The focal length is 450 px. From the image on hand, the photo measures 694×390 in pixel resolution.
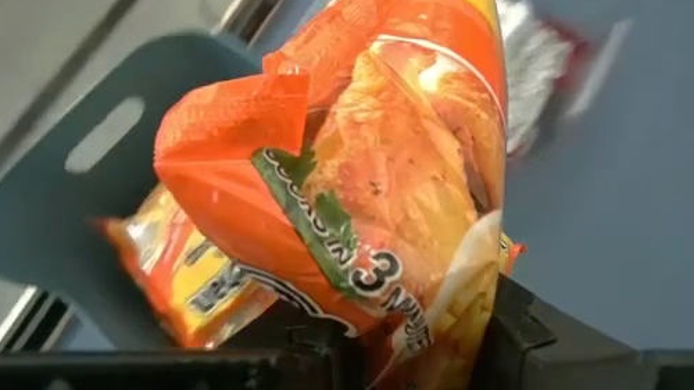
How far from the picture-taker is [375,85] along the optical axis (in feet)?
0.249

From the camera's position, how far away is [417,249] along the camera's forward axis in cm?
6.5

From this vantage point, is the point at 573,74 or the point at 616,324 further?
the point at 573,74

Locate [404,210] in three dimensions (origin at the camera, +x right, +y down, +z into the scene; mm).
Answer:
(9, 2, 67)

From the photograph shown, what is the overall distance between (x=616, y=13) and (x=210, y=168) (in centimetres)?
42.1

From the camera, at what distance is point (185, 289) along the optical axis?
0.879 ft

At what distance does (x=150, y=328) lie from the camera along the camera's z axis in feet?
0.968

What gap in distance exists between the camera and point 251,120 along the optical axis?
2.82 inches

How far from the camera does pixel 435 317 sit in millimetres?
67

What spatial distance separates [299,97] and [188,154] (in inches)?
0.78

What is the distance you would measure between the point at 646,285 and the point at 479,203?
0.303m

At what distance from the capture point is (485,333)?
68 millimetres

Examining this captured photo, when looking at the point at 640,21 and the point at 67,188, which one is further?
the point at 640,21

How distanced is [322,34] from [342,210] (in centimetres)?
3.7

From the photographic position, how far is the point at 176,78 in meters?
0.296

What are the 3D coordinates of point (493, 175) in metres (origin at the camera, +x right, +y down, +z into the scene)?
(0.025, -0.003, 0.075)

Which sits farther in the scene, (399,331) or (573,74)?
(573,74)
